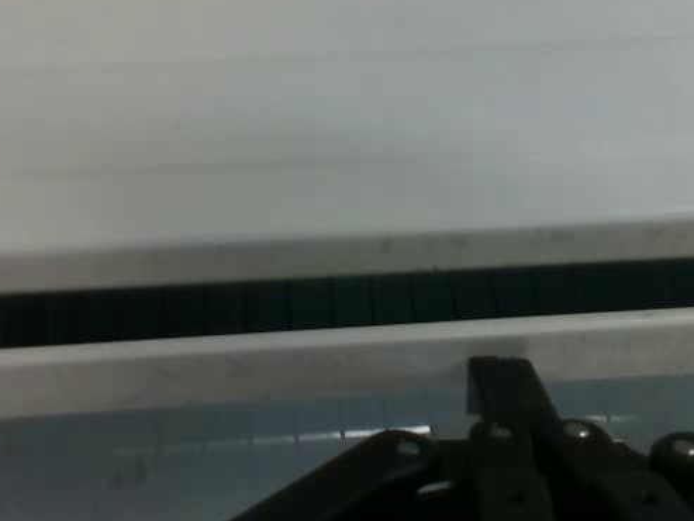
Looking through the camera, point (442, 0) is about 22 cm away.
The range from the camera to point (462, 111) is 20 cm.
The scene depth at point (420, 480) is 13 cm.
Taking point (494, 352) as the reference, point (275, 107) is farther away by 3 cm.
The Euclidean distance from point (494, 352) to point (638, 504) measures 6 cm.
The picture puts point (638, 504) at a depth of 11 cm.
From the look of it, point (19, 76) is 21 cm from the camera.
